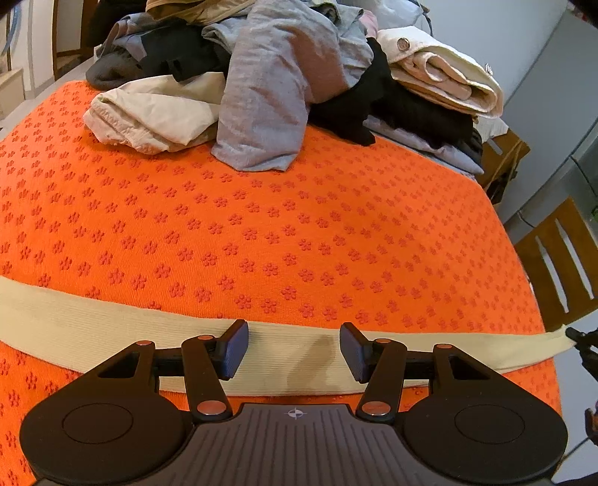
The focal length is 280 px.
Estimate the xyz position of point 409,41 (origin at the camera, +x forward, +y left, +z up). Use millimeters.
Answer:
(282, -162, 311)

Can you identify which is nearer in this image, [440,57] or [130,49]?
[130,49]

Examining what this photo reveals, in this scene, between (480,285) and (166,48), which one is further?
(480,285)

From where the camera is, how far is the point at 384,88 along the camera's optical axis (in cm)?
29.5

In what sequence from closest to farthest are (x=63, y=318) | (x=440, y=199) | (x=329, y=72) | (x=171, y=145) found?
(x=63, y=318)
(x=171, y=145)
(x=329, y=72)
(x=440, y=199)

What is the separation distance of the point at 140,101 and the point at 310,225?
201 mm

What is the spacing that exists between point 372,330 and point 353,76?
296mm

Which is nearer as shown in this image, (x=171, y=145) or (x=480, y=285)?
(x=171, y=145)

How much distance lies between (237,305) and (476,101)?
47.9cm

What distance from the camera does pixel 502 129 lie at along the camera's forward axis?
2.575 ft

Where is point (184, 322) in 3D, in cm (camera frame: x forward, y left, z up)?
(16.0, 6.8, -3.8)

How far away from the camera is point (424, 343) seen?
0.691ft

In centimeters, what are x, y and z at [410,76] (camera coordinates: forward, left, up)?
(33.3, -17.6, 28.1)

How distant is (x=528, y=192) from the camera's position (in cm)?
88.5

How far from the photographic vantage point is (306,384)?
0.164 meters

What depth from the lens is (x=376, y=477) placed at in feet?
0.121

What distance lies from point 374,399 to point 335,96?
352 mm

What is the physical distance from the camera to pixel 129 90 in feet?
0.712

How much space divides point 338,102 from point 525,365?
40.7 cm

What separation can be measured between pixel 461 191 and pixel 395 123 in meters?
0.163

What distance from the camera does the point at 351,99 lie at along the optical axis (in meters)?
0.306

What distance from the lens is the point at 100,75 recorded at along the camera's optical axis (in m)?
0.259

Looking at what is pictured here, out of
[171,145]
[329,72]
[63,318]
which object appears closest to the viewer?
[63,318]
